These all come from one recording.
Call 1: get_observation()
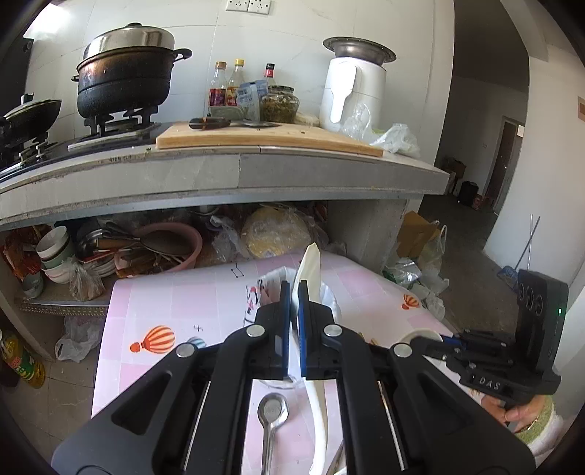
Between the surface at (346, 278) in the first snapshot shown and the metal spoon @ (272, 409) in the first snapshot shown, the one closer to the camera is the metal spoon @ (272, 409) in the first snapshot shown.
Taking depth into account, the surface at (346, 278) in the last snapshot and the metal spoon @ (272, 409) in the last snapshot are 38.1 cm apart.
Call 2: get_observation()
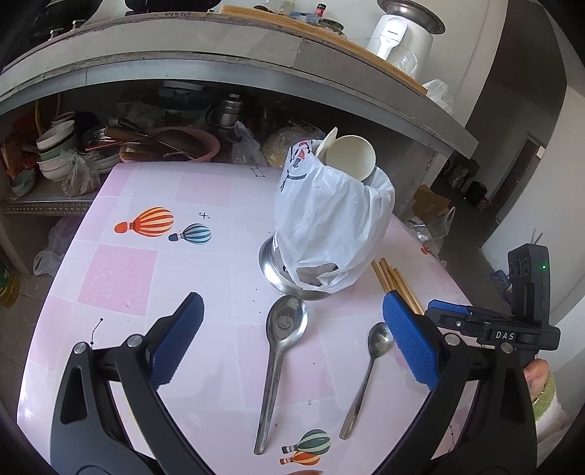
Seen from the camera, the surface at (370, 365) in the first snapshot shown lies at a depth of 6.1 cm.
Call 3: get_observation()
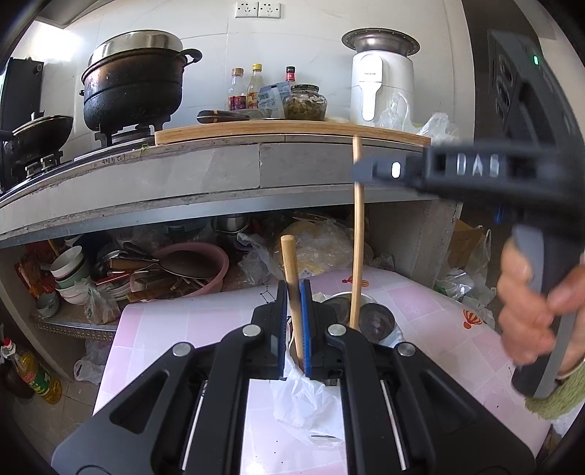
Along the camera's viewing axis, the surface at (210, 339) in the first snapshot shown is 35.6 cm out.
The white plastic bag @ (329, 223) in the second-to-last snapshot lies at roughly 19.7 cm from the camera.
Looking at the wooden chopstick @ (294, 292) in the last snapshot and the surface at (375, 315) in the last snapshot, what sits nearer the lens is the wooden chopstick @ (294, 292) in the last snapshot.
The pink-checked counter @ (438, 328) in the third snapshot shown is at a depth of 33.5 cm.
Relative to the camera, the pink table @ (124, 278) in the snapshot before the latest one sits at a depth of 21.2 cm.
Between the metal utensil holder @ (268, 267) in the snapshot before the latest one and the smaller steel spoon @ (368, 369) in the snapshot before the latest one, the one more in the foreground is the smaller steel spoon.
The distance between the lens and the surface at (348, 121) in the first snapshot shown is 56.6 cm.
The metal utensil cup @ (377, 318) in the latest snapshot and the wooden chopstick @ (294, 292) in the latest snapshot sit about 9.5 cm from each other.
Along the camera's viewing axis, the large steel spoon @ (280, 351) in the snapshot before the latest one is 21.6 cm out.
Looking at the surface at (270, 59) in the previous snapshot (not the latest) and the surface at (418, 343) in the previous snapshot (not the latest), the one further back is the surface at (270, 59) in the previous snapshot (not the latest).
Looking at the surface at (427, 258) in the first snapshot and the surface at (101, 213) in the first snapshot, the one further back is the surface at (427, 258) in the first snapshot.
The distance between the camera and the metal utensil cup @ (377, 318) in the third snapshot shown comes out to 17.2 cm.
